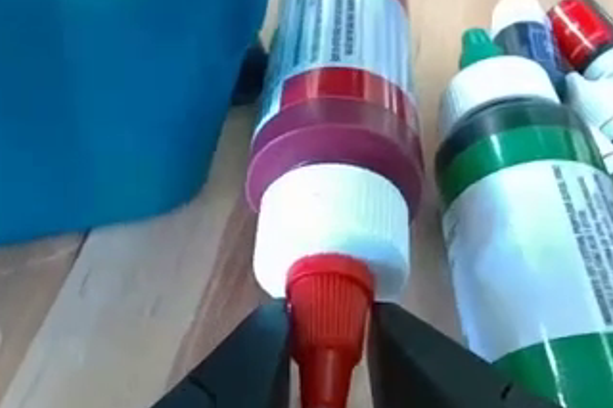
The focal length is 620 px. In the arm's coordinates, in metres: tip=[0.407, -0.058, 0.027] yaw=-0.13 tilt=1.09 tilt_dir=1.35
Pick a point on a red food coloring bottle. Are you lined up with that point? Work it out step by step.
Red food coloring bottle: pixel (324, 87)
Going straight down, the gripper lands at: (339, 332)
Error right in the image ≈ -0.006 m
Error up in the image ≈ 0.037 m
Image right, in the arm's axes = (cos(yaw), sin(yaw)) = (cos(-0.13), sin(-0.13)) = (0.992, -0.130)
Image up, in the arm's axes = (-sin(yaw), cos(yaw)) = (0.130, 0.992)
Move = error right × image right + error up × image up = -0.006 × (0.992, -0.130) + 0.037 × (0.130, 0.992) = (-0.001, 0.037) m
New position = tip + move = (0.407, -0.058) + (-0.001, 0.037) = (0.406, -0.021) m
Length of the move = √((-0.001)² + 0.037²) = 0.037 m
Lined up (within 0.02 m)? 0.037 ≥ 0.02, so no
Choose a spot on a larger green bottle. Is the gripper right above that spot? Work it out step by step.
Larger green bottle: pixel (556, 259)
Going straight down, the gripper lands at: (339, 332)
Error right in the image ≈ 0.041 m
Error up in the image ≈ 0.014 m
Image right, in the arm's axes = (cos(yaw), sin(yaw)) = (cos(-0.13), sin(-0.13)) = (0.992, -0.130)
Image up, in the arm's axes = (-sin(yaw), cos(yaw)) = (0.130, 0.992)
Move = error right × image right + error up × image up = 0.041 × (0.992, -0.130) + 0.014 × (0.130, 0.992) = (0.042, 0.009) m
New position = tip + move = (0.407, -0.058) + (0.042, 0.009) = (0.449, -0.049) m
Length of the move = √(0.042² + 0.009²) = 0.043 m
Lined up (within 0.02 m)? 0.043 ≥ 0.02, so no
